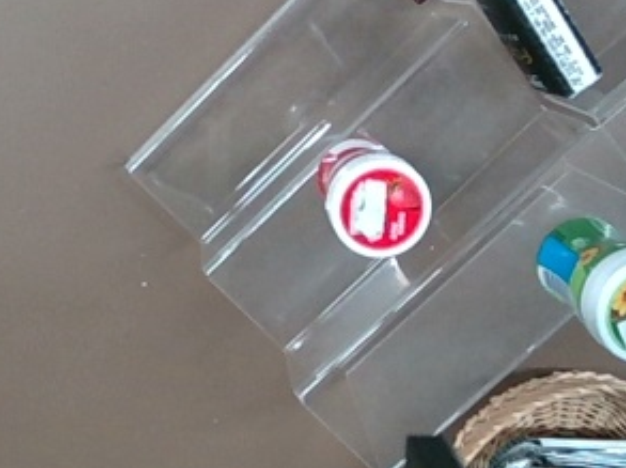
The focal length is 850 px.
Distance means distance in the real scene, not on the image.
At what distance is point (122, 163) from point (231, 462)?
242 millimetres

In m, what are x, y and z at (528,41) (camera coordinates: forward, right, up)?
(0.436, 0.109, 0.098)

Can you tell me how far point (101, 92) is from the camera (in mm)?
574

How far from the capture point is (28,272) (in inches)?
23.69

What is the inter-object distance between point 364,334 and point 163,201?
16.6 cm

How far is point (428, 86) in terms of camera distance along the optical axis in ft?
1.947

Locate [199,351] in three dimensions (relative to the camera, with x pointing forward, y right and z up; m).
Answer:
(0.630, -0.084, -0.086)

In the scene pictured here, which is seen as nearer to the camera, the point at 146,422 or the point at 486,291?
the point at 486,291

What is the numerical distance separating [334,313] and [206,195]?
0.397 ft

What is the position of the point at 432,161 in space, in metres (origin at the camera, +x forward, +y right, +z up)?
(0.609, 0.084, 0.052)

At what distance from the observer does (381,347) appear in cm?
55.7

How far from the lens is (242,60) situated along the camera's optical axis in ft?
1.884

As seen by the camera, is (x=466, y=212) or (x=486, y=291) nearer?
(x=486, y=291)

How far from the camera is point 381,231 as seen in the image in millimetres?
429

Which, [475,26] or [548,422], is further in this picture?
[548,422]

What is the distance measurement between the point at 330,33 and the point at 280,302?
191 millimetres

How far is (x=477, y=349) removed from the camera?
0.551m

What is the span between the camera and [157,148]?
581mm

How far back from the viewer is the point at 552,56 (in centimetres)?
43.2

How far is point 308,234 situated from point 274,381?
122 mm
